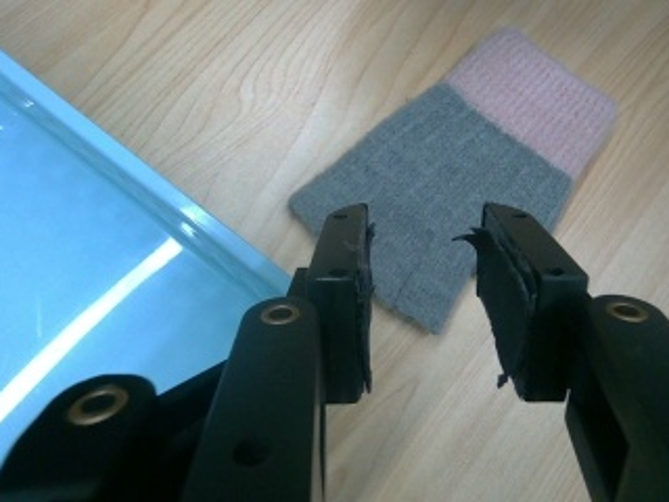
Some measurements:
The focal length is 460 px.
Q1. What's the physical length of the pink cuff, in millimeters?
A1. 81 mm end to end.

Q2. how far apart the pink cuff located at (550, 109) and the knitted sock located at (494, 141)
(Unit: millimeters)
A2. They're about 37 mm apart.

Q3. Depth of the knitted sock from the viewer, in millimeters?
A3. That's 225 mm.

